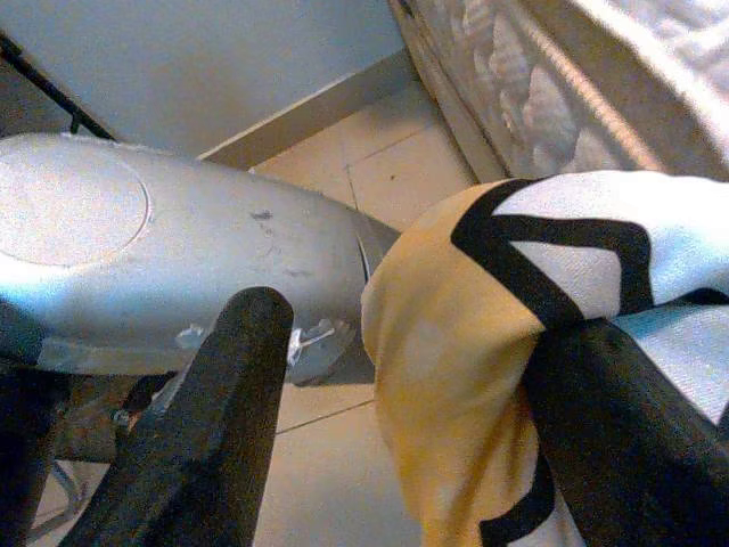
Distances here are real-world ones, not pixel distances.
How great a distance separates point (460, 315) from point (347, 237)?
0.432 ft

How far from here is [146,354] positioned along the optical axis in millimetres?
163

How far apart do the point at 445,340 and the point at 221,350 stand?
0.125 feet

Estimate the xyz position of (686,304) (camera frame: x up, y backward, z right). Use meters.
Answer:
(-0.006, -0.076, 0.054)

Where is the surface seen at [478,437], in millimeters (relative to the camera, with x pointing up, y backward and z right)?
(-31, -86, 22)

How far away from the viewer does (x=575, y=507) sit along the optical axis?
3.19 inches

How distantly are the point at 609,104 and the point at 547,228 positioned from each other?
18.1 centimetres

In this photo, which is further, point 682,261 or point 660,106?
point 660,106

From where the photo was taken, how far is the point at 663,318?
2.96 inches

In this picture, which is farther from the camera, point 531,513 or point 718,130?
point 718,130

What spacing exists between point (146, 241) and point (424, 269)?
11.1 centimetres

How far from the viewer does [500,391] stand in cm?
8.0

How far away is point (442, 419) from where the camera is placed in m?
0.09

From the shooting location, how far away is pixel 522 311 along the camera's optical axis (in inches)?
2.80

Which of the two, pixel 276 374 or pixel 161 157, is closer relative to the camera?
pixel 276 374

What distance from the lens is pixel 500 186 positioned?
84mm

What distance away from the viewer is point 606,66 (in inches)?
8.15

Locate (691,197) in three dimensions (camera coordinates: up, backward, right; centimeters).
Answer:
(1.2, -7.5, 5.4)

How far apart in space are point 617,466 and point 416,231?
5.2 cm

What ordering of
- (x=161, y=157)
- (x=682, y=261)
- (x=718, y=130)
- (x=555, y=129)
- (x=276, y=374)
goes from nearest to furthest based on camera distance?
(x=682, y=261) < (x=276, y=374) < (x=718, y=130) < (x=161, y=157) < (x=555, y=129)

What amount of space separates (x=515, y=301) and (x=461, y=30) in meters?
0.42

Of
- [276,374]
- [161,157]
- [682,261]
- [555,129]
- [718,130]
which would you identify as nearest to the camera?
[682,261]

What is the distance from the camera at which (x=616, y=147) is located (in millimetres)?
220
